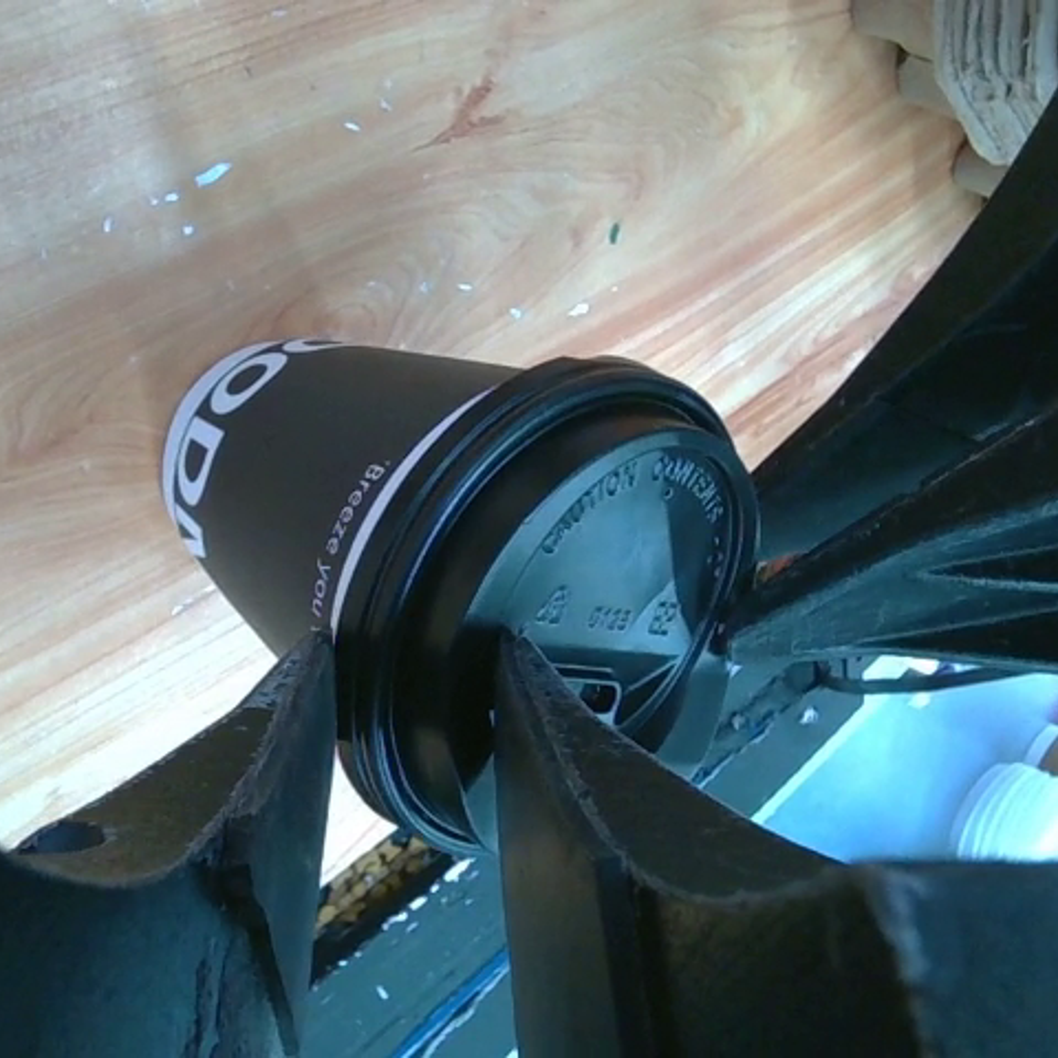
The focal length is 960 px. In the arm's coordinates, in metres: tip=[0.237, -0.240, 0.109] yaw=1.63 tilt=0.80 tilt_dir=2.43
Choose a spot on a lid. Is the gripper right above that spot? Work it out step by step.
Lid: pixel (594, 576)
Where the gripper would land: (413, 649)
Gap right in the image: about 0.025 m
Gap up in the image: about 0.012 m
Image right, in the arm's axes = (cos(yaw), sin(yaw)) = (cos(1.63), sin(1.63)) = (-0.059, 0.998)
Image up, in the arm's axes = (-sin(yaw), cos(yaw)) = (-0.998, -0.059)
Move = gap right * image right + gap up * image up = 0.025 * (-0.059, 0.998) + 0.012 * (-0.998, -0.059) = (-0.013, 0.024) m
Goal = tip + move = (0.237, -0.240) + (-0.013, 0.024) = (0.224, -0.216) m
Distance to move = sqrt((-0.013)^2 + 0.024^2) = 0.027 m
Lined up (within 0.02 m)? 0.027 >= 0.02, so no
